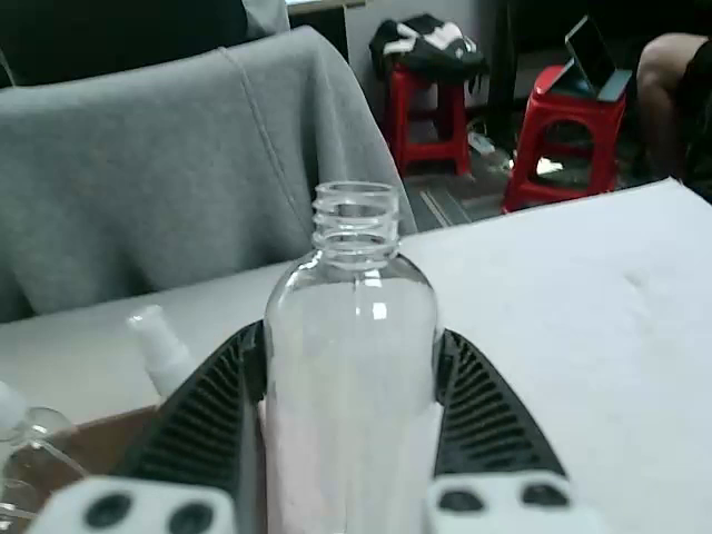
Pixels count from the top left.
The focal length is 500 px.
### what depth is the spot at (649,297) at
Its depth is about 0.444 metres.

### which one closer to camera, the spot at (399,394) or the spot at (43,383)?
The spot at (399,394), by the look of it.

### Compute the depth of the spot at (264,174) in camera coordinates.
Its depth is about 0.457 metres.

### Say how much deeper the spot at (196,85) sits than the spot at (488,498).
Roughly 0.319 metres.

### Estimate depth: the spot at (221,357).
Depth: 0.114 metres.

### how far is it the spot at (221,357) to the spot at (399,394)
Somewhere around 0.043 metres.

